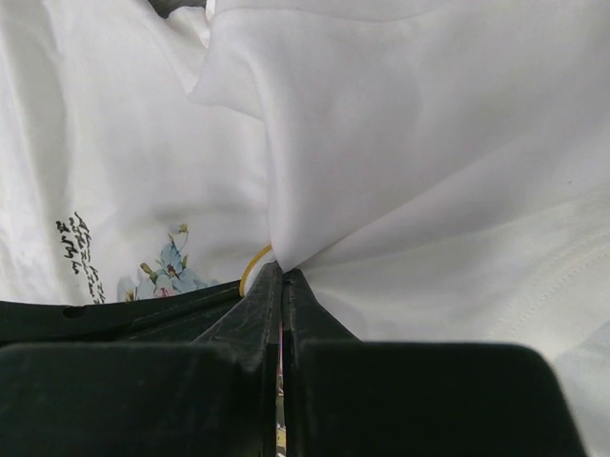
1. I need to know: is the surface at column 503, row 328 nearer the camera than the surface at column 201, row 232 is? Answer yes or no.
yes
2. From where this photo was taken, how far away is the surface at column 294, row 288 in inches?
4.6
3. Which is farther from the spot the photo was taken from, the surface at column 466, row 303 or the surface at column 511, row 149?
surface at column 466, row 303
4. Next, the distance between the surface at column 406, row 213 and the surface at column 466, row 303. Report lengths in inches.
1.9
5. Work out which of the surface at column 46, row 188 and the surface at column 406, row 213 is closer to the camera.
surface at column 406, row 213
